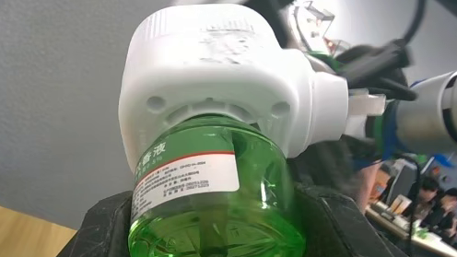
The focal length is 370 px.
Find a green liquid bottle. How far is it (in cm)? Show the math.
Pixel: (227, 251)
Edges: (132, 221), (292, 187)
Span in pixels = √((292 − 132)² + (221 − 187)²) = 164 px
Real span ≈ 3.8 cm
Depth = focal length × real span ÷ span in pixels = 370 × 3.8 ÷ 164 = 8.6 cm
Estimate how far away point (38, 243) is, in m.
0.449
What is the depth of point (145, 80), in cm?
9.8
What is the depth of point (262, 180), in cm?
8.1
